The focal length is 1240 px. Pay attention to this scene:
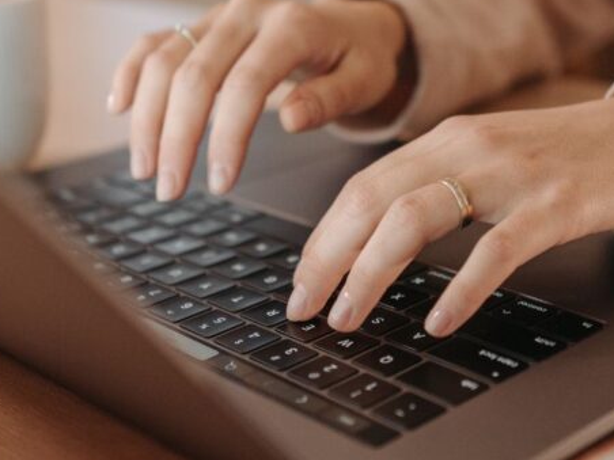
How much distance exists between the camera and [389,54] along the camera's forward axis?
82 cm

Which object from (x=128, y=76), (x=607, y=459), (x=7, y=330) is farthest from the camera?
(x=128, y=76)

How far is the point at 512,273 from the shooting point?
543mm

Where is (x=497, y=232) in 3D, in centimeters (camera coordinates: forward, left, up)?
(50, -8, 0)

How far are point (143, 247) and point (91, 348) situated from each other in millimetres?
231

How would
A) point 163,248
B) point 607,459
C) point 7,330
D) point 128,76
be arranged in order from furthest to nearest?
point 128,76 > point 163,248 > point 7,330 > point 607,459

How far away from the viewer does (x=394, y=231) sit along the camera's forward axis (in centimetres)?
52

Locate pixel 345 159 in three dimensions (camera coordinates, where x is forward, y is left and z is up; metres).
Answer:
(0.77, -0.02, 0.04)

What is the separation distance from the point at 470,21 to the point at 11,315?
0.50 m

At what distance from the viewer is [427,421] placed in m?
0.43

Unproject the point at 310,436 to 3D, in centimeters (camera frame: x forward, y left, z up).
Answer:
(43, 0, -7)

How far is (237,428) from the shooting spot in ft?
1.18

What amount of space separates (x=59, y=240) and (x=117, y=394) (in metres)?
0.12

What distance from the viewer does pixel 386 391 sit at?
1.47 feet

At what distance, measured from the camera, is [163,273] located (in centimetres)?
60

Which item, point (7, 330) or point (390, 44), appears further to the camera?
point (390, 44)

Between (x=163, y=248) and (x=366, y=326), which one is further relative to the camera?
(x=163, y=248)

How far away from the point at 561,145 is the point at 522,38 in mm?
365

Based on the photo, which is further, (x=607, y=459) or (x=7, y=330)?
(x=7, y=330)

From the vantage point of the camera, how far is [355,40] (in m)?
0.80

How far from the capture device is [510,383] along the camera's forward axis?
450 mm

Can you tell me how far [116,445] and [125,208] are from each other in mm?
267

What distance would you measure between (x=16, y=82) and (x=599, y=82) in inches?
19.3
